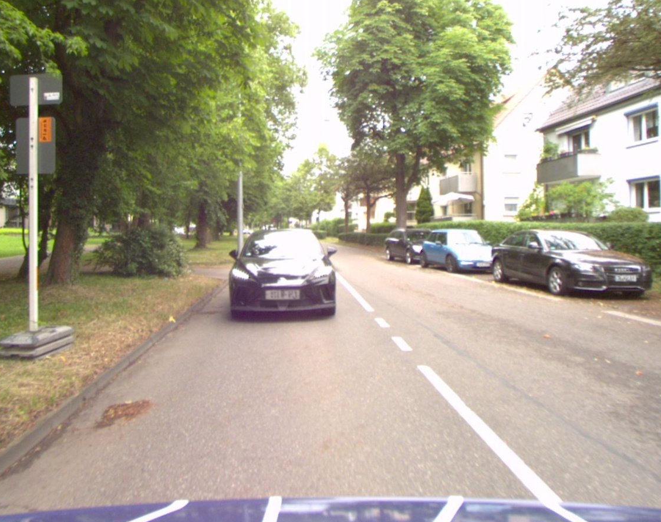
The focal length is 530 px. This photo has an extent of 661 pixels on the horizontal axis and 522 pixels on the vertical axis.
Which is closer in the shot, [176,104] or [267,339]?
[267,339]

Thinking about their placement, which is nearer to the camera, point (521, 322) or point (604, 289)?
point (521, 322)

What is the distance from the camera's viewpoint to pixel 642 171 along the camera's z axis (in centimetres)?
2356

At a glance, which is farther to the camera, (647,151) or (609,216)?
(609,216)

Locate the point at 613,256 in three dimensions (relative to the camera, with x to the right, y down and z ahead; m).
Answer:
(6.12, -0.15, 12.54)

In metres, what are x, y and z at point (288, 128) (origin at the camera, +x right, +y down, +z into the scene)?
(-3.49, -10.29, 40.86)

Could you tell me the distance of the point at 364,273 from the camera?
61.0ft

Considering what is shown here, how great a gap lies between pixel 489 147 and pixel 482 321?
75.7 feet

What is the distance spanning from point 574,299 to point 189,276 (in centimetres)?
991

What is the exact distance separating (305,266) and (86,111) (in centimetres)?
473

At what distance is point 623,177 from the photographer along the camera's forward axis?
24608mm

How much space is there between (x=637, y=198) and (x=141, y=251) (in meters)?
20.9

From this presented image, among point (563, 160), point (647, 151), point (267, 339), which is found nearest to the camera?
point (267, 339)

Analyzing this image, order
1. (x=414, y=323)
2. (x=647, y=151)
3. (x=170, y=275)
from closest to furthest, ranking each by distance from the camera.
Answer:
(x=414, y=323) < (x=170, y=275) < (x=647, y=151)

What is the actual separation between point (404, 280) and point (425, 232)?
722 cm

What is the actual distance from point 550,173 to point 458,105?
603 cm

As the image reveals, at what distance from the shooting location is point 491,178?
37143 millimetres

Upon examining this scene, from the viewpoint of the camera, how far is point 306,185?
76.2 meters

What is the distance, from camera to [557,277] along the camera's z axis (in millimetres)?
11910

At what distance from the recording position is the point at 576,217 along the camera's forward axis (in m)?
28.3

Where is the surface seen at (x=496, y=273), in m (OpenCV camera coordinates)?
(4.32, 0.31, 14.90)

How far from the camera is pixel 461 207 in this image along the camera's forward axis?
4121 centimetres

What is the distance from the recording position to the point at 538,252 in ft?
41.7
